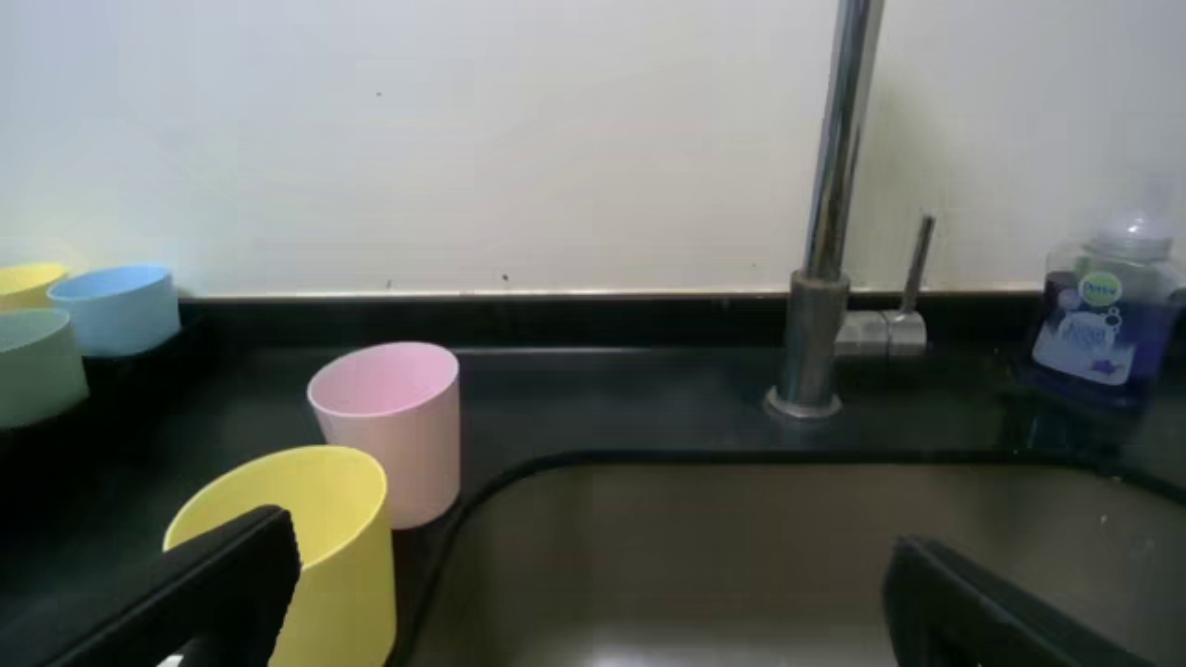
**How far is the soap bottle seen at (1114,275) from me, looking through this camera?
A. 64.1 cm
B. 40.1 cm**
B

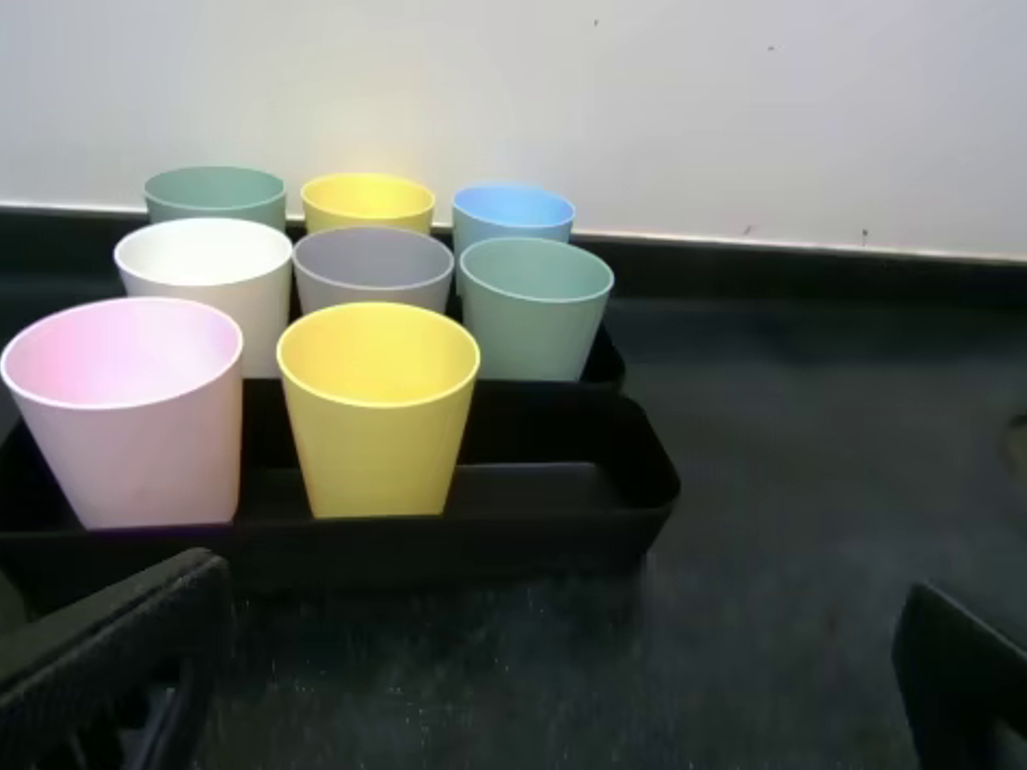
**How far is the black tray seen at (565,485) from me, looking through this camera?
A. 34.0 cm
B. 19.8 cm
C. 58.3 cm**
A

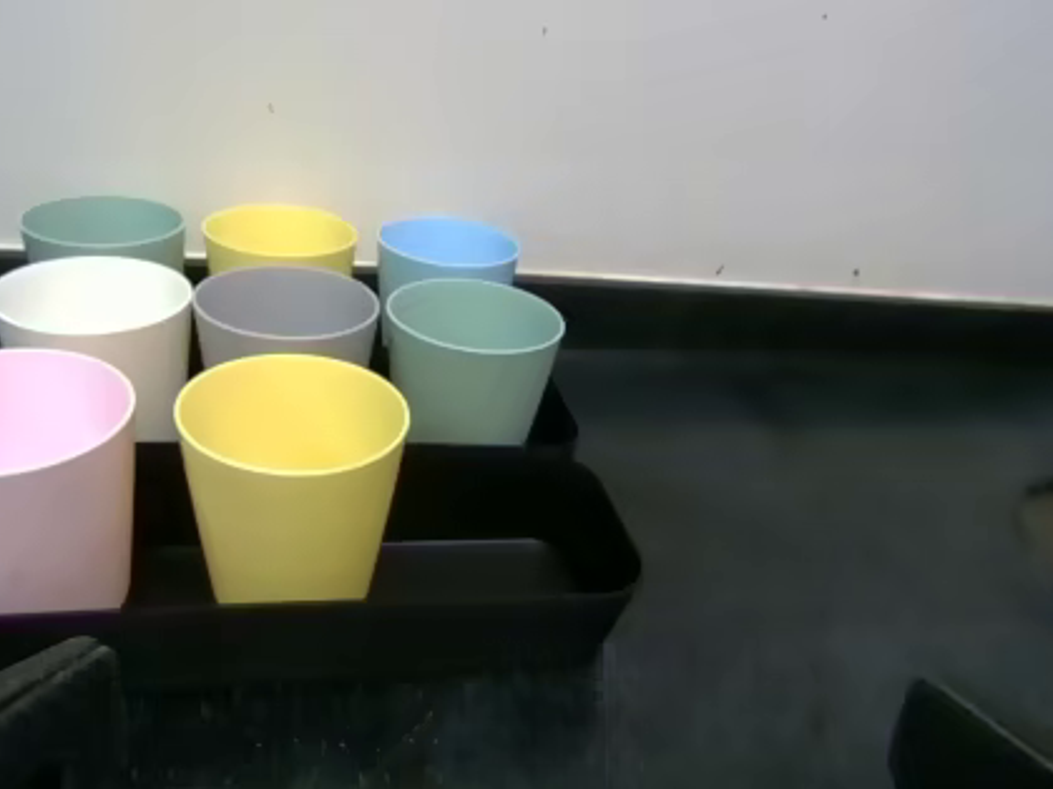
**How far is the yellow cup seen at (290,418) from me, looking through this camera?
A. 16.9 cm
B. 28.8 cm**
B

